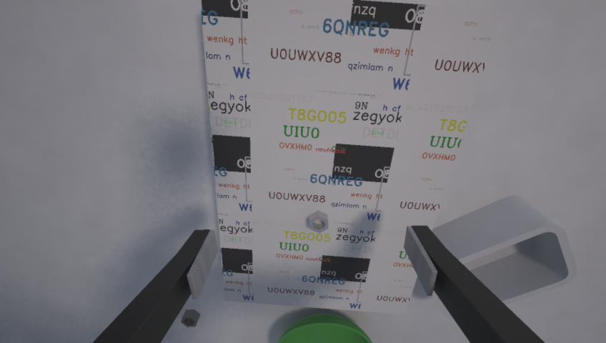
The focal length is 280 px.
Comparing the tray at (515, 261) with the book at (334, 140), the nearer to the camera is the book.
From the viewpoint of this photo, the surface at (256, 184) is 19.1 cm away.
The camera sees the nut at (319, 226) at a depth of 20.0 cm.
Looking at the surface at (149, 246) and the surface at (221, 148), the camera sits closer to the surface at (221, 148).
